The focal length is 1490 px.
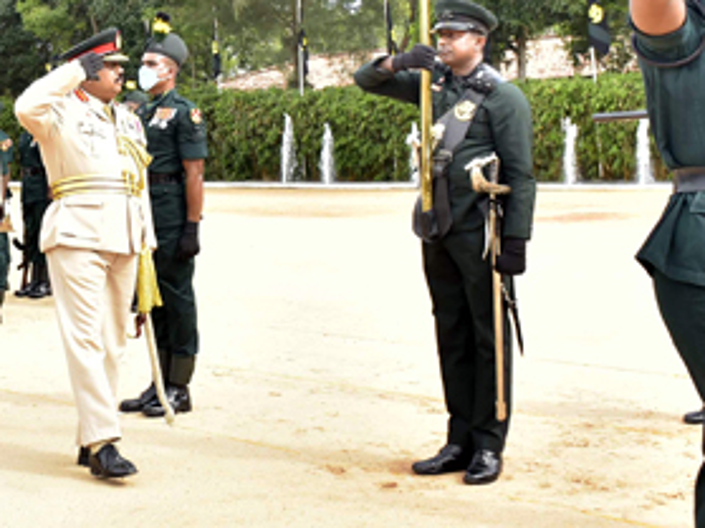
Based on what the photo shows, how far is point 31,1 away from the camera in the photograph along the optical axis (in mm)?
45989

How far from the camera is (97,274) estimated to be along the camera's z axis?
6907mm

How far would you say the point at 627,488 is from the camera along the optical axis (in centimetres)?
657

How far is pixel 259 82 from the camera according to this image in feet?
197

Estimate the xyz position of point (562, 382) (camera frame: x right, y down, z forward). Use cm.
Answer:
(127, 72, 937)

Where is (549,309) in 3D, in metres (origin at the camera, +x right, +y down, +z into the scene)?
(1.63, 0.37, 12.71)

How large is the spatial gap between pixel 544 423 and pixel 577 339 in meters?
3.12

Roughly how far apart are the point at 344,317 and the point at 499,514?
653cm

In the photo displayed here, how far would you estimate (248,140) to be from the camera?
37.8m

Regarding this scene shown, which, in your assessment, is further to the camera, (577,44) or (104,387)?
(577,44)

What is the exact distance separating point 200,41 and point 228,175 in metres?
8.07

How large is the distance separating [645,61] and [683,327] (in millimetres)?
691

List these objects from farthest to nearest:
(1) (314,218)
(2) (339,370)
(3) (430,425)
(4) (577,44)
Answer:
(4) (577,44), (1) (314,218), (2) (339,370), (3) (430,425)

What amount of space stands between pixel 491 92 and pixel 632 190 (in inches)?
798

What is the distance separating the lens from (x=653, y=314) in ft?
40.6

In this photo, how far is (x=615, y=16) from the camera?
37.3m

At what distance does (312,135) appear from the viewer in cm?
3611

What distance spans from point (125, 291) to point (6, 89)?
45828 mm

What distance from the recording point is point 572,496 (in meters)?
6.42

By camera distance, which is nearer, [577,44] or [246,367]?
[246,367]

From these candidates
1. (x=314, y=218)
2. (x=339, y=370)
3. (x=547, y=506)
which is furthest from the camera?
(x=314, y=218)

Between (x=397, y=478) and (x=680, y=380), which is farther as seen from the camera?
(x=680, y=380)

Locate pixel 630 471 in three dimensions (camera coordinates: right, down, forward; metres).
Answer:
(1.24, 0.93, 6.92)
